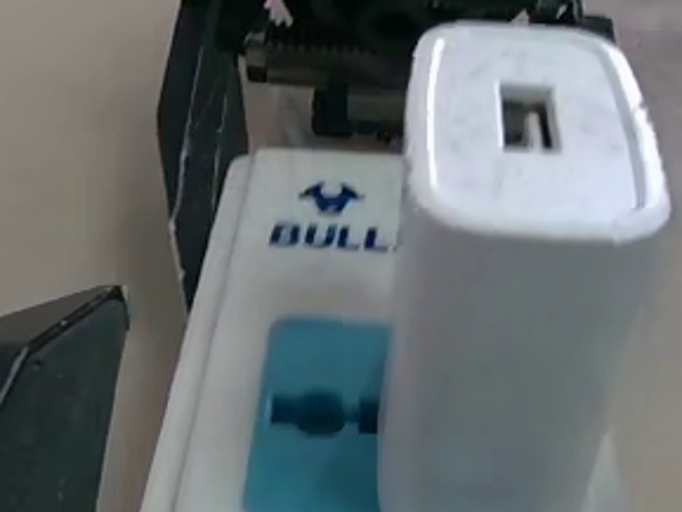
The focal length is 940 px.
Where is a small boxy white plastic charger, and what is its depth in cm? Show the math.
Position in the image: (539, 208)
Edge pixels: (397, 283), (639, 302)
Span in the image = √((639 − 397)² + (302 − 283)²) = 243 px
Actual span ≈ 2.3 cm
Distance from the camera = focal length × actual span / span in the image = 940 × 2.3 / 243 = 8.9 cm
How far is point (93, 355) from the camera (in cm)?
9.2
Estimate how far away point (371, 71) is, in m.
0.204
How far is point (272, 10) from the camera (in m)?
0.205
